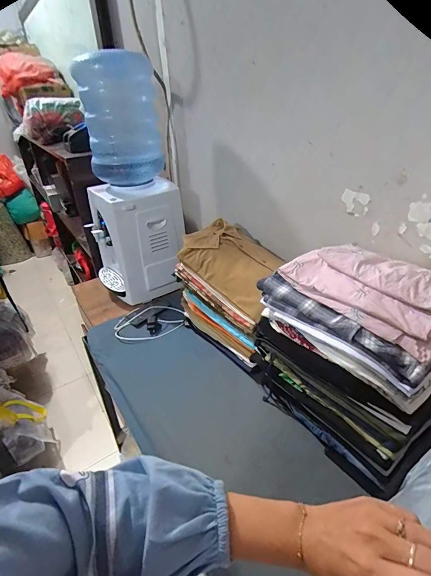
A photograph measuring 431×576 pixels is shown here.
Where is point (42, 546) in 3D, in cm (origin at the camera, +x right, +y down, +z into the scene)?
(-13.2, 19.8, 24.9)

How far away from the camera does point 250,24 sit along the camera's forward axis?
3.200 feet

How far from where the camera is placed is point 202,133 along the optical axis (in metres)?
1.312

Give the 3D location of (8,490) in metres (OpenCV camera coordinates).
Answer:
(-0.177, 0.172, 0.277)

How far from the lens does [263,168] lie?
1274 mm

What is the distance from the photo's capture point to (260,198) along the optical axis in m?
1.328

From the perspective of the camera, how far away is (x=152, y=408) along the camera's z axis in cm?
99.5

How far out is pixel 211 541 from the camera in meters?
0.286

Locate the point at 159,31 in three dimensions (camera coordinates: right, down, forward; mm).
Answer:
(-207, -937, 1190)

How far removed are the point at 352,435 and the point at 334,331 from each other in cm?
22.5

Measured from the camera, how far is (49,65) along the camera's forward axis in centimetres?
205.4

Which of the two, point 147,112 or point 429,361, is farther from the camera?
point 147,112

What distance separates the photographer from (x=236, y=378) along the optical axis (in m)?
1.001

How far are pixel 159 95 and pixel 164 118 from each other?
89mm

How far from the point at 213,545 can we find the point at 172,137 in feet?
4.646

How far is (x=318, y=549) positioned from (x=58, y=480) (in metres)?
0.239

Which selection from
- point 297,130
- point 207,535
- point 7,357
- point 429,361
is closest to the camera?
point 207,535

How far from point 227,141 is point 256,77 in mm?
231

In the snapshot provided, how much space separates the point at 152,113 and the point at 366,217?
864mm

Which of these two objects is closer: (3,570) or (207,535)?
(3,570)

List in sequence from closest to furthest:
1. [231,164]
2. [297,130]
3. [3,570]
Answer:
[3,570]
[297,130]
[231,164]

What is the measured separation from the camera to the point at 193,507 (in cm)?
29.8

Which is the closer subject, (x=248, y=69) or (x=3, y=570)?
(x=3, y=570)
